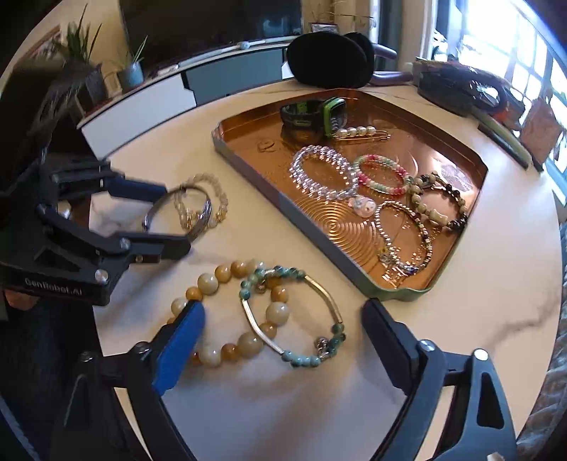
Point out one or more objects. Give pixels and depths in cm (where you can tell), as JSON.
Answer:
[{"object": "turquoise bracelet", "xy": [301, 356]}, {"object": "white cabinet", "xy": [142, 99], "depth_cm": 70.9}, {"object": "copper tray", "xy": [336, 227], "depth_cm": 14.8}, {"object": "yellow bead bracelet", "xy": [215, 279]}]

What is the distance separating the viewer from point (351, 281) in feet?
0.41

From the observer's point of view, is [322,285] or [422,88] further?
[422,88]

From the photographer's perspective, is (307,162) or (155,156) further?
(155,156)

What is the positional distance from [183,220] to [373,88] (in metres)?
0.43

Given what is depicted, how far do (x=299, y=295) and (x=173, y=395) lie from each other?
10.0cm

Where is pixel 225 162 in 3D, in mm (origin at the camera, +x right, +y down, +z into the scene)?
(-55, -77, 199)

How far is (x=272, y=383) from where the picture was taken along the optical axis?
98 mm

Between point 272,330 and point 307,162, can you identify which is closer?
point 272,330

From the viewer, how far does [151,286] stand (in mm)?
131

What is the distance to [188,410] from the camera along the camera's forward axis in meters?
0.09

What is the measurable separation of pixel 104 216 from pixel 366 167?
271 millimetres

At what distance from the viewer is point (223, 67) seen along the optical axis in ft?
2.76

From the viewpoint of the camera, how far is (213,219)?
0.524ft

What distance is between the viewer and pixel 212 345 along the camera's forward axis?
0.11m

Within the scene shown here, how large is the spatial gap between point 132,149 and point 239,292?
0.29 metres

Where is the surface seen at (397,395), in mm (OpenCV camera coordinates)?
(64, 87, 86)

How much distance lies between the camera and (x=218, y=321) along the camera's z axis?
0.12 meters
